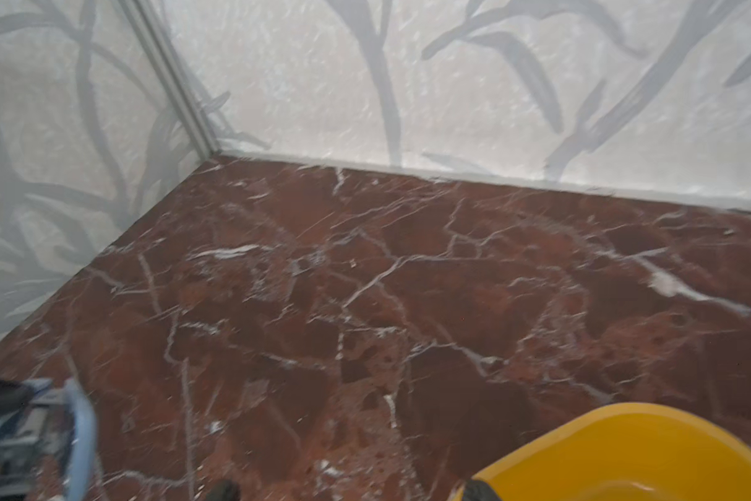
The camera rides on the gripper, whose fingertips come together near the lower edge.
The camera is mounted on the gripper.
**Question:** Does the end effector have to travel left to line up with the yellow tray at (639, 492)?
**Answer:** No

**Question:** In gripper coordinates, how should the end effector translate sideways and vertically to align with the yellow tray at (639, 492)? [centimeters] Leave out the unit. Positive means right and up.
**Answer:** (17.8, -14.1)

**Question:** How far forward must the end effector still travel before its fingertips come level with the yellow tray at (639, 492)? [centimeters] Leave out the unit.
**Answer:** 10.1

